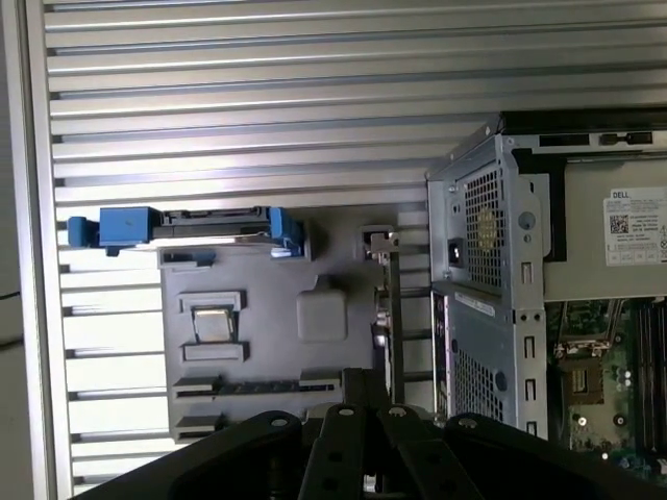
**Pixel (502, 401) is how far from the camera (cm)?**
22.7 centimeters

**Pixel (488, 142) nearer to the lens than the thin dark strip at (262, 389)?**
Yes

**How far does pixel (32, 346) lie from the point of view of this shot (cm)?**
37.8 centimeters

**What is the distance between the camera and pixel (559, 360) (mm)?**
366 millimeters

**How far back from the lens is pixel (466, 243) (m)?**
0.318 meters

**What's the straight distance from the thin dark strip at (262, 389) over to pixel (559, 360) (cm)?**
26.6 centimeters

